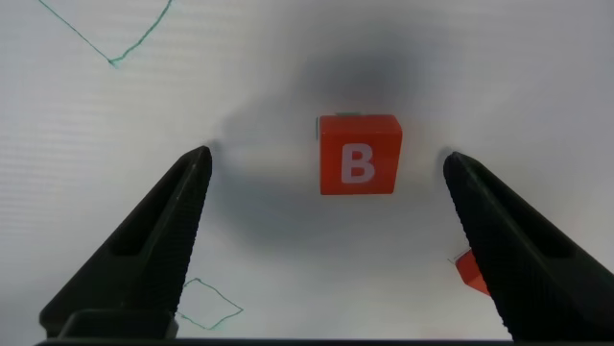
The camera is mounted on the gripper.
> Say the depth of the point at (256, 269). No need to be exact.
The depth is 7 in.
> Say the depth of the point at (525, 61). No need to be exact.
The depth is 4 in.
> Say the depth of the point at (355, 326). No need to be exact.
The depth is 8 in.
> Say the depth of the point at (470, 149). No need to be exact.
The depth is 5 in.
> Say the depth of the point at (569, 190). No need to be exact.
The depth is 6 in.
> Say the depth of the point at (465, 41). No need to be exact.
The depth is 4 in.
